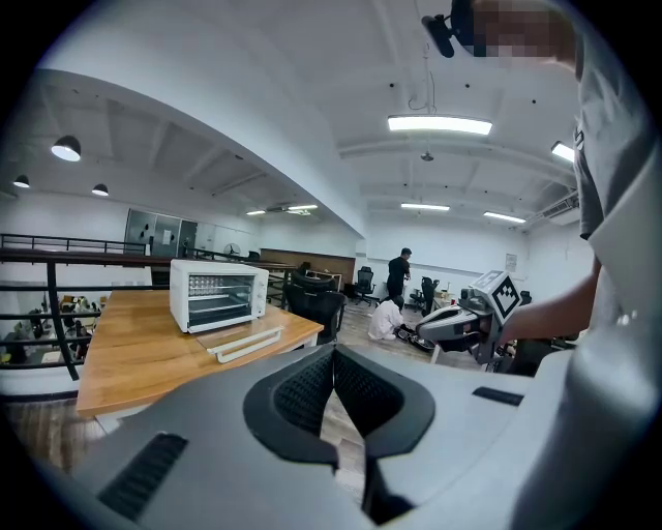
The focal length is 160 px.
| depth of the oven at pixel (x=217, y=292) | 79 cm. |
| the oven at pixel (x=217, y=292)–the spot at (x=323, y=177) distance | 267 cm. |
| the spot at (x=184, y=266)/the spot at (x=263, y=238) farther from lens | The spot at (x=263, y=238). |
